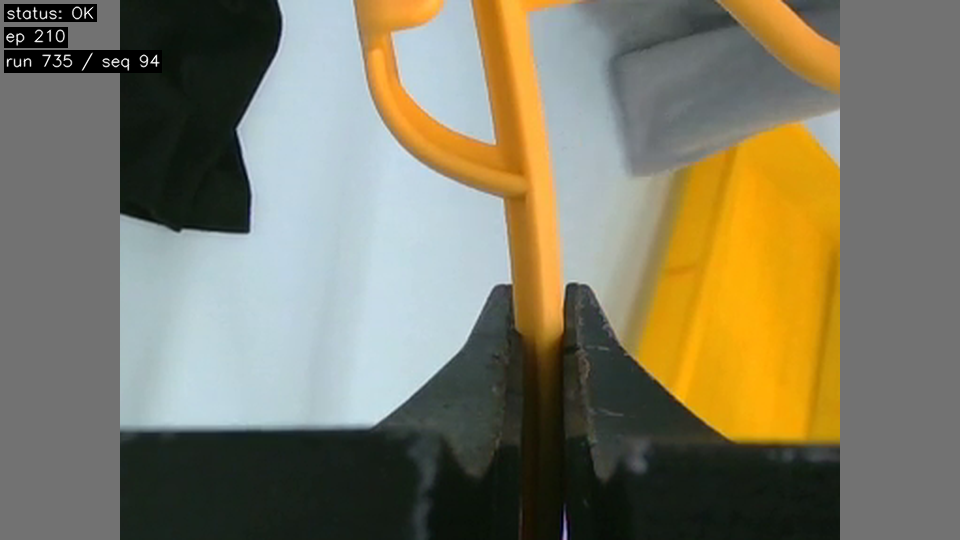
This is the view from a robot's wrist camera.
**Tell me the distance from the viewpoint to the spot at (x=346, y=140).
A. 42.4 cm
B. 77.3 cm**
A

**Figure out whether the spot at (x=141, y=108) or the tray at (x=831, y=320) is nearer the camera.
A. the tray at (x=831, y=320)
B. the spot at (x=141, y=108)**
B

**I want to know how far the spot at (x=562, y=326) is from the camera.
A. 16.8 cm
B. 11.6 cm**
B

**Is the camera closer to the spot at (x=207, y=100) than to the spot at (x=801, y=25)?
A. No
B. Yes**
A

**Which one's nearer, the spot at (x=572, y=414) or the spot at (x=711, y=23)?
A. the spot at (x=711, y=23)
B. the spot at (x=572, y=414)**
B

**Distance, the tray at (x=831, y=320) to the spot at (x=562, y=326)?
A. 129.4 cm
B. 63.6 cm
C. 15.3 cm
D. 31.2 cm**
B

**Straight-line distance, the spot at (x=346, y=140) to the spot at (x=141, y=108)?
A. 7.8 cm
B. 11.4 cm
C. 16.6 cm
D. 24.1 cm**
B

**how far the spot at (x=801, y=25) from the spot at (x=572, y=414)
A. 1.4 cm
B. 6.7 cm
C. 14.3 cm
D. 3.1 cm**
B

